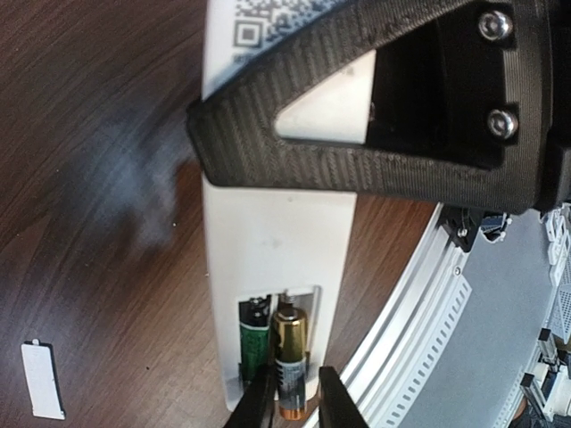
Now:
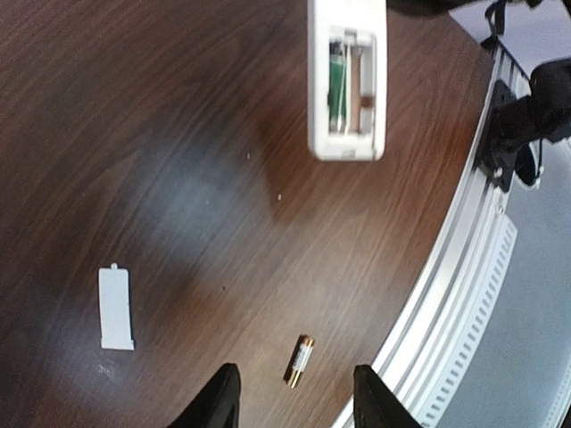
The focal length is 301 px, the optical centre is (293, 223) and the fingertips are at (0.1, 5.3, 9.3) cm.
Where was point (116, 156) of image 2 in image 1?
[27, 218]
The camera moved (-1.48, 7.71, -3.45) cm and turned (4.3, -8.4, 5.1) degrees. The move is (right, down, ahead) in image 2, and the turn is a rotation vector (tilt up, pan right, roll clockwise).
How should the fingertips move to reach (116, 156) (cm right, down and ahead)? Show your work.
Same point in image 1: (27, 218)
Lens distortion: too large to triangulate
Estimated depth ≈ 20.8 cm
Right of the camera ≈ -14.1 cm
Down from the camera ≈ -5.3 cm
From the fingertips = (right, down, depth) - fingertips = (-14.1, -5.3, 20.8) - (0.1, 5.3, 9.3) = (-14.2, -10.6, 11.5) cm
Would closing now pinch that exact spot? no
